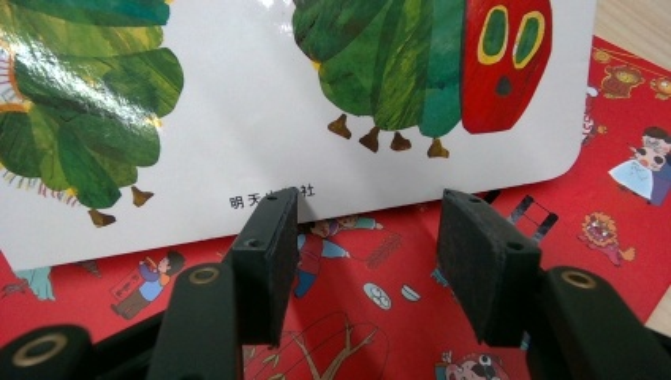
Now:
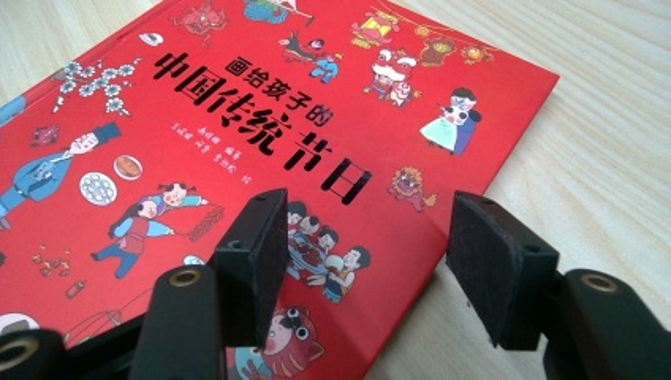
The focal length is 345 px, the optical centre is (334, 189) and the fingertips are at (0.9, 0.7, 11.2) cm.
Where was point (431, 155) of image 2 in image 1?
[624, 203]
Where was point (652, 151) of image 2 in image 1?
out of view
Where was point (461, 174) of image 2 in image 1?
[662, 229]
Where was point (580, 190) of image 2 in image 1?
out of view
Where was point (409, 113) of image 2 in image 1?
[593, 151]
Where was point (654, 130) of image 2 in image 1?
out of view
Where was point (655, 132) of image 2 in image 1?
out of view
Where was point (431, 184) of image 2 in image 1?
[627, 236]
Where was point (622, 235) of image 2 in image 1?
out of view
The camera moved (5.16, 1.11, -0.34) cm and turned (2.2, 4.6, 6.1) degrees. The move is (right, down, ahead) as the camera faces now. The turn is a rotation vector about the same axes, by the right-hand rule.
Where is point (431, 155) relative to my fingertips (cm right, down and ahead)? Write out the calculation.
Match in image 1: (624, 203)
Lens distortion: small
With the camera's turn undone = (624, 203) rotated by (-2.2, -4.6, -6.1) degrees = (580, 187)
Disparity in x = 580 − 431 = 149 px
Pixels from centre = 580 − 334 = 246 px
Depth = (focal length × move right − pixels from centre × move ahead) ÷ disparity = (345 × 5.16 − 246 × (-0.34)) ÷ 149 = (1780.2 − (-83.64)) ÷ 149 = 1863.84 ÷ 149 = 12.5 cm
Right of the camera = (x − centre x) × depth ÷ focal length = (431 − 334) × 12.5 ÷ 345 = 3.5 cm
Down from the camera = (y − centre y) × depth ÷ focal length = (155 − 189) × 12.5 ÷ 345 = -1.2 cm
From the fingertips = (right, down, depth) − fingertips = (3.5, -1.2, 12.5) − (0.9, 0.7, 11.2) = (2.6, -1.9, 1.3) cm
Is that point where the fingertips would close? no
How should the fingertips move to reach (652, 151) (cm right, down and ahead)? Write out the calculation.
Match in image 1: out of view, so can't triangulate
Depth ≈ 13.3 cm
Right of the camera = (x − centre x) × depth ÷ focal length = (652 − 334) × 13.3 ÷ 345 = 12.3 cm
Down from the camera = (y − centre y) × depth ÷ focal length = (151 − 189) × 13.3 ÷ 345 = -1.5 cm
From the fingertips = (right, down, depth) − fingertips = (12.3, -1.5, 13.3) − (0.9, 0.7, 11.2) = (11.4, -2.2, 2.1) cm
Is that point where the fingertips would close? no
